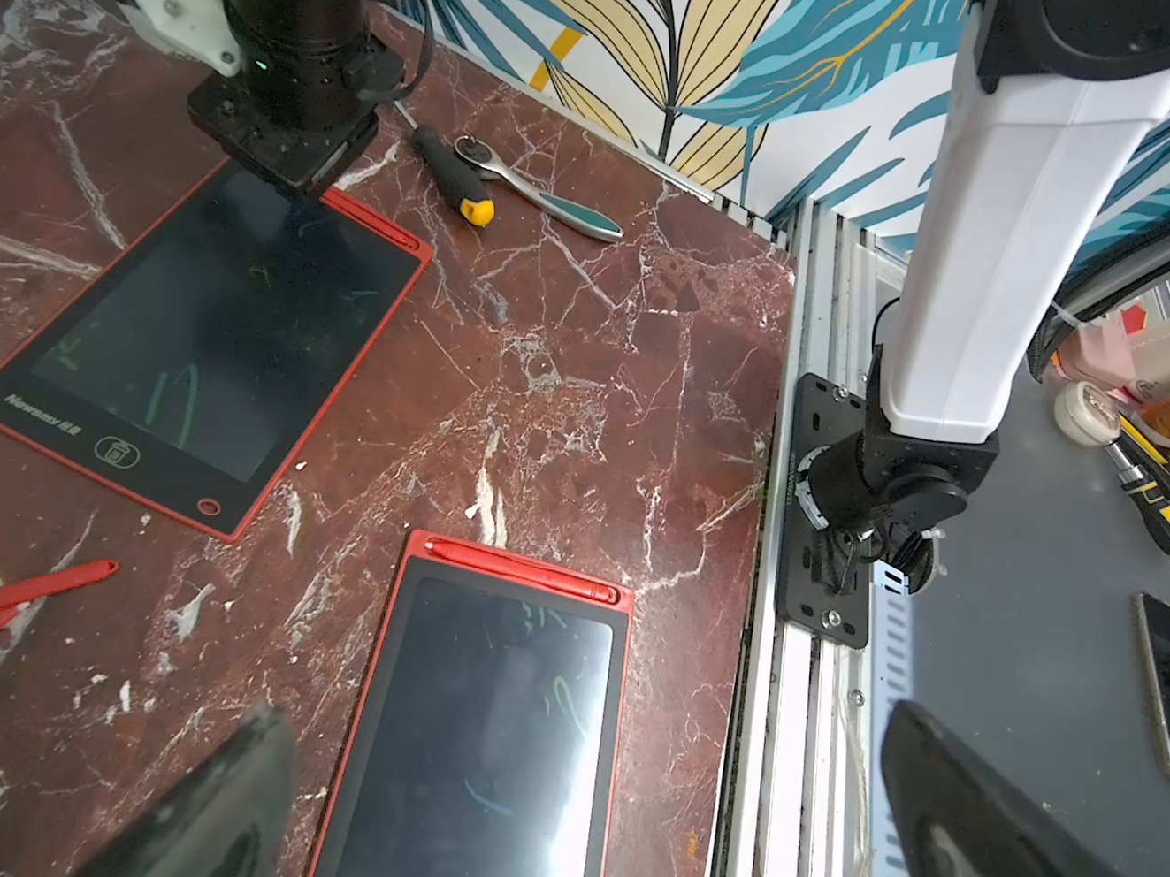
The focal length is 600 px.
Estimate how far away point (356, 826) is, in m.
0.281
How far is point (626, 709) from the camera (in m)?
0.353
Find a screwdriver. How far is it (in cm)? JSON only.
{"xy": [1164, 523], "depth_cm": 58.2}
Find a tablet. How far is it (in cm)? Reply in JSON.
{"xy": [462, 833], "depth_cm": 29.5}
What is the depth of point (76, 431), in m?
0.304
